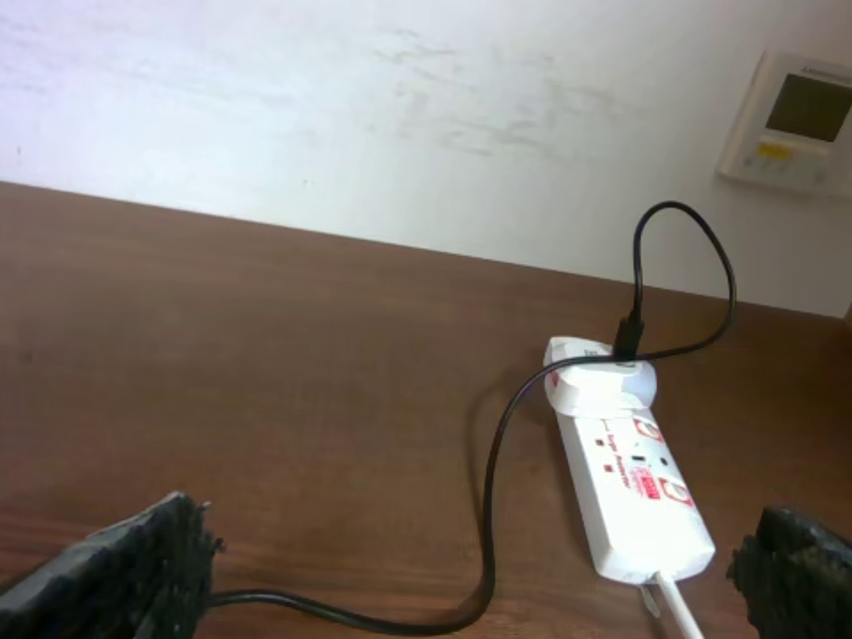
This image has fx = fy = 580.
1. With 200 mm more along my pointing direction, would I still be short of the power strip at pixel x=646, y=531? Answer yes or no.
No
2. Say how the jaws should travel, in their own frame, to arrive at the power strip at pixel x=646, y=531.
In the end effector's own frame, reaching the power strip at pixel x=646, y=531 takes a move of 3.4 in to the right, 6.2 in down and 6.2 in forward.
